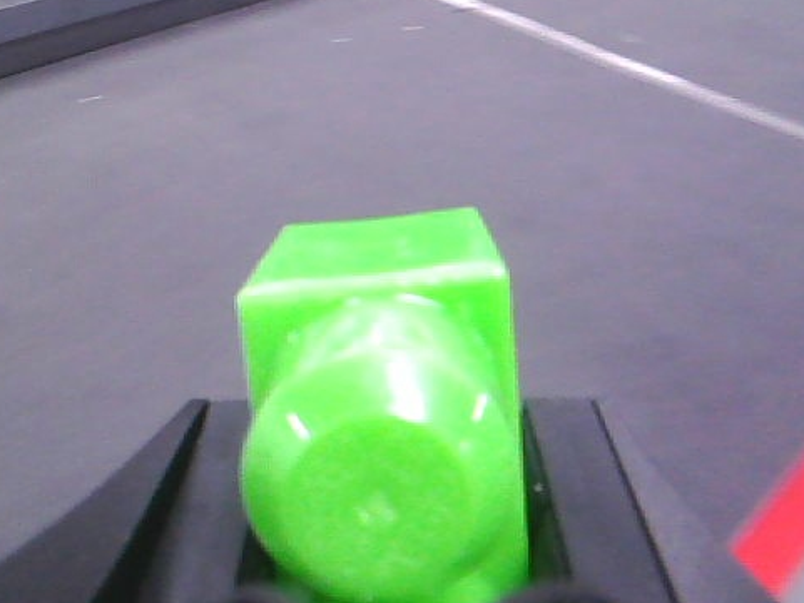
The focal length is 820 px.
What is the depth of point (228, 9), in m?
1.15
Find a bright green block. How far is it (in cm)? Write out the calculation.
Pixel: (385, 493)
Opposite edges: (248, 442), (519, 427)
Span in the image = sqrt((519 - 248)^2 + (442 - 427)^2) = 271 px
Physical span: about 3.2 cm
Depth = focal length * physical span / span in the image = 820 * 3.2 / 271 = 9.7 cm
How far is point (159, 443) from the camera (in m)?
0.11
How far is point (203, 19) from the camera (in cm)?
112.1
